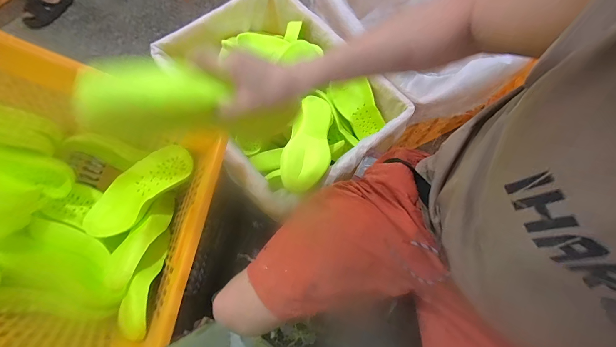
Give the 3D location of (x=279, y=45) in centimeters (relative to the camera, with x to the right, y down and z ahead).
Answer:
(-8.8, -39.3, 86.9)

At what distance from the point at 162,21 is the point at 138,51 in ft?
0.680

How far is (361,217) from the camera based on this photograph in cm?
45.8

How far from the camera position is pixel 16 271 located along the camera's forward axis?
2.039ft

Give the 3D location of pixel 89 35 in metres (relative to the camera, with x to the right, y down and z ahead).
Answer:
(-1.133, -0.715, 1.464)

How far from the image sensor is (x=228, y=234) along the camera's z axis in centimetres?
99.2

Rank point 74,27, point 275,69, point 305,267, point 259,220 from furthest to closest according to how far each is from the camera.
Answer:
point 74,27 → point 259,220 → point 305,267 → point 275,69

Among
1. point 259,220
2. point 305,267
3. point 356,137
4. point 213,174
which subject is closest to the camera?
point 305,267

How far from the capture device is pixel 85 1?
1537mm

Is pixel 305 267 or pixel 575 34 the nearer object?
pixel 575 34

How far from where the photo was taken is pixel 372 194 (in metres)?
0.470

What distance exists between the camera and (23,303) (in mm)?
615

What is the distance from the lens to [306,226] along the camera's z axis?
48.2cm

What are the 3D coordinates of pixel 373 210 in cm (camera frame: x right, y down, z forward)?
(10.6, 6.0, 45.5)

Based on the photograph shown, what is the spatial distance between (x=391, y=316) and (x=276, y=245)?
596mm

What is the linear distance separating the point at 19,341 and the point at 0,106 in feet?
1.635

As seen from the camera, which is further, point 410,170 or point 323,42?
point 323,42

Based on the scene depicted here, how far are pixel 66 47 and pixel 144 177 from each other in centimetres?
126.0

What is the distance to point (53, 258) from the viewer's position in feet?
2.151

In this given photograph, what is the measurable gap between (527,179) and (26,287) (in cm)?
92.5

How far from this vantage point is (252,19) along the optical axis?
38.57 inches

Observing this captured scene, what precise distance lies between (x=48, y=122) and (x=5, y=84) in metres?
0.128

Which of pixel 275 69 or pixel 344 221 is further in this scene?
pixel 344 221
